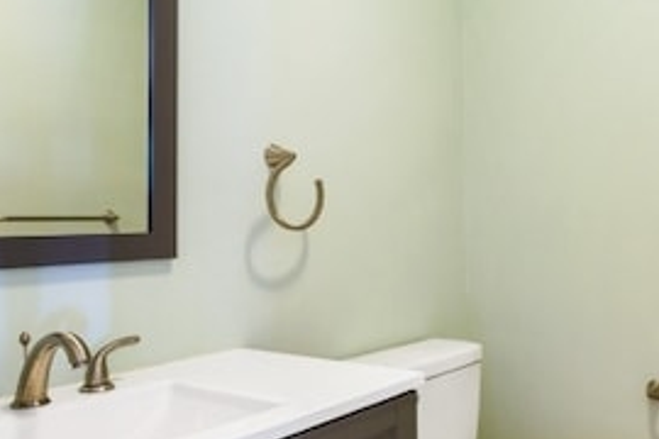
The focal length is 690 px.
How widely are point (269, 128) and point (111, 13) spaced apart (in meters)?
0.40

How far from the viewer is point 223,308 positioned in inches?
61.9

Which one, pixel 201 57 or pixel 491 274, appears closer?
pixel 201 57

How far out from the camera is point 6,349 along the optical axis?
1.27 metres

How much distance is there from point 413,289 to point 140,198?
2.91 ft

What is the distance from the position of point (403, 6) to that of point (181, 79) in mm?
805

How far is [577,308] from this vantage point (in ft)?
6.42

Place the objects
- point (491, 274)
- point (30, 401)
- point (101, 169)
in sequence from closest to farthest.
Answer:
point (30, 401) < point (101, 169) < point (491, 274)

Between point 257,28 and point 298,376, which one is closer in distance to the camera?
point 298,376

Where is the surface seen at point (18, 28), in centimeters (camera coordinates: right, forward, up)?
(-52, 133, 33)

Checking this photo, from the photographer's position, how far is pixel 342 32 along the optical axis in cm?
184

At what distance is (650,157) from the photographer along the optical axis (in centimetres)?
180

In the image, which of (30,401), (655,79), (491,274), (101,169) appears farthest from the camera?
(491,274)

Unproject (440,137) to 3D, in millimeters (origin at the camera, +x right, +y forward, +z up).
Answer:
(358, 2152, 257)

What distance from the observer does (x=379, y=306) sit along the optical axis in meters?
1.94

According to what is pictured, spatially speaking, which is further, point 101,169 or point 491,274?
point 491,274

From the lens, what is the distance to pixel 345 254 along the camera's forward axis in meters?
1.85

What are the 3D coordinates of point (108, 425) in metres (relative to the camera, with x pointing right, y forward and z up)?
(-0.35, 1.25, -0.34)

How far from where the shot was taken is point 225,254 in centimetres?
158

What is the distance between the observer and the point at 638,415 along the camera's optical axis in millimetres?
1832

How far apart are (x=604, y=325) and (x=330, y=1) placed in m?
1.17

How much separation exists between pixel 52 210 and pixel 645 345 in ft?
4.86

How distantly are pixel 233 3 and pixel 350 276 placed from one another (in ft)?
2.39
